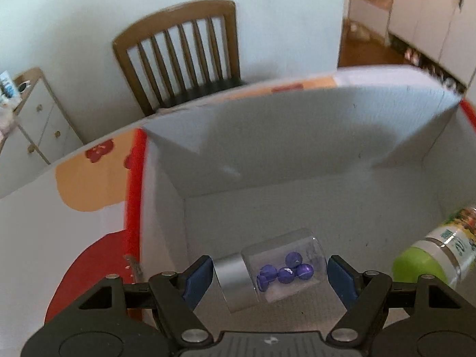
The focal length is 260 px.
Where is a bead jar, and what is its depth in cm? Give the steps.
Position in the image: (270, 271)
Edges: (220, 288), (322, 252)
Span in pixels = √((322 - 220)² + (288 - 252)²) = 108 px
True span ≈ 6.3 cm
Depth = focal length · true span / span in pixels = 260 · 6.3 / 108 = 15.2 cm
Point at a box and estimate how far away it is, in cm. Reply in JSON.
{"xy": [366, 166], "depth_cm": 25.6}
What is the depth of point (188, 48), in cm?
81.3
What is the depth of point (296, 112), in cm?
17.9
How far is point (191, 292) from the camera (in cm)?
10.6
